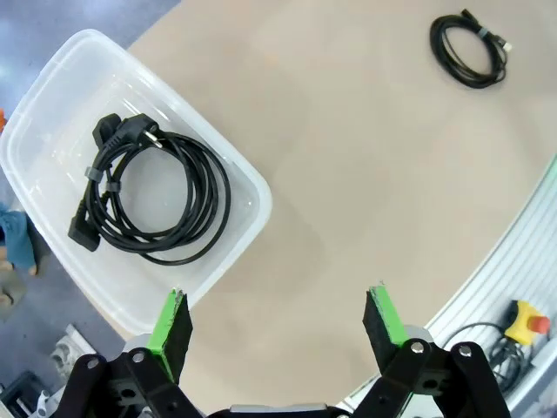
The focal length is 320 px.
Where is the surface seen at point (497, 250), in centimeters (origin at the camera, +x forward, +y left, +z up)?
(54.0, -45.3, -7.3)

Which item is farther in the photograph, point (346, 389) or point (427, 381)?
point (346, 389)

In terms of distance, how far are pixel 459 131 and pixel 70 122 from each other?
0.56 metres

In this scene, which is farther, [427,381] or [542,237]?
[542,237]

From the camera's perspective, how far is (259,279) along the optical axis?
0.40 meters

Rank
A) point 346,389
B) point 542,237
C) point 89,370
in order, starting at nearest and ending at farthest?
1. point 89,370
2. point 346,389
3. point 542,237

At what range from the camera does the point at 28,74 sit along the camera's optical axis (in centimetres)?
131.3

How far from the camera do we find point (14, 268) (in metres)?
1.31

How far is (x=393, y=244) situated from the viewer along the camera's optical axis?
0.40m

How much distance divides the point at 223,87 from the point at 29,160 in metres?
0.29

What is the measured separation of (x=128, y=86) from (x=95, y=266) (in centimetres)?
25.0

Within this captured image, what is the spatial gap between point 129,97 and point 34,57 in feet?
5.71

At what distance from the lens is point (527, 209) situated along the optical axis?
0.54 m

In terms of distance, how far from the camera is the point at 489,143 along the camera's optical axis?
392mm

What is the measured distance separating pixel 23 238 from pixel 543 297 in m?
2.03

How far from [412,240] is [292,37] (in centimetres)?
32.5

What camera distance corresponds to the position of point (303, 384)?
40.1 cm

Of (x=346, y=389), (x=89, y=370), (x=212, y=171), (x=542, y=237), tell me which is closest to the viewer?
(x=89, y=370)

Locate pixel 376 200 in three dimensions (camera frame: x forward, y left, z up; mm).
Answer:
(396, -128, 18)

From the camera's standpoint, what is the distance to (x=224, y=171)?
37.9 cm

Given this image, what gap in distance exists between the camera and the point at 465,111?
39.2 cm

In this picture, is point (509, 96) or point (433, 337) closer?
point (509, 96)

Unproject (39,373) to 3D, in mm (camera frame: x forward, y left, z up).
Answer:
(1315, 1415, -940)
